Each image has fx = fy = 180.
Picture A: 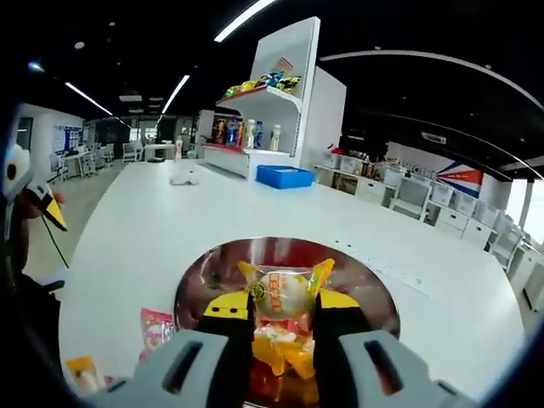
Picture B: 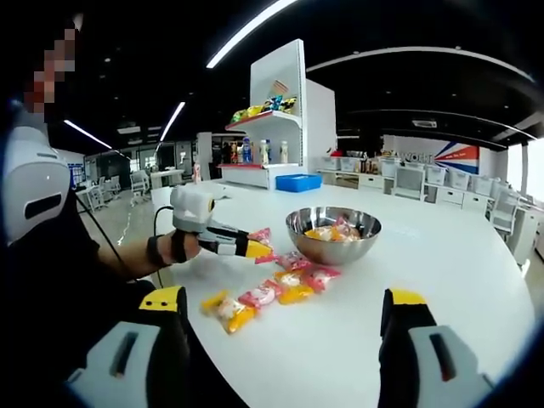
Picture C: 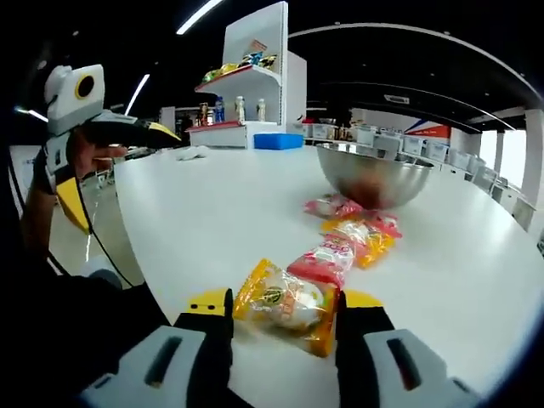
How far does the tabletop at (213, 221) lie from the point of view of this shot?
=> around 22 cm
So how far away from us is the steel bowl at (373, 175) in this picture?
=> around 19 cm
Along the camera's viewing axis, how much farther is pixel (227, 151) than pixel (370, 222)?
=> around 73 cm
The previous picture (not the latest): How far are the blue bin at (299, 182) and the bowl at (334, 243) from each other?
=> around 84 cm
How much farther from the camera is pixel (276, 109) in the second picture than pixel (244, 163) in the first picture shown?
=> 22 cm
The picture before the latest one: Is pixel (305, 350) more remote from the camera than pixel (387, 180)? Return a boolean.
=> false
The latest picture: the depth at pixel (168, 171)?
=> around 52 cm
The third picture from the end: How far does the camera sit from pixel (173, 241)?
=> around 32 cm
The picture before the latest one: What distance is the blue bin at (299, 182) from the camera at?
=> around 108 cm
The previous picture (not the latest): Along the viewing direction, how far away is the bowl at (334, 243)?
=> around 27 cm
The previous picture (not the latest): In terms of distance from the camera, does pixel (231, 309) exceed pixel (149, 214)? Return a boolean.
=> false
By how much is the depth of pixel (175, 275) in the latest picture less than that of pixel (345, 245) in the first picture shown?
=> 28 cm
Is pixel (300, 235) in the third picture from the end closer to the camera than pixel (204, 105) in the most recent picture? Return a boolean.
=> true
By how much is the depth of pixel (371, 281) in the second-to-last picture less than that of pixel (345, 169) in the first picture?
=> 218 cm
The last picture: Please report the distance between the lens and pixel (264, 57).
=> around 96 cm
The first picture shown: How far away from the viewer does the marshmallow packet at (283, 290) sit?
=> around 9 cm
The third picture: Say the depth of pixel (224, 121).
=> around 112 cm
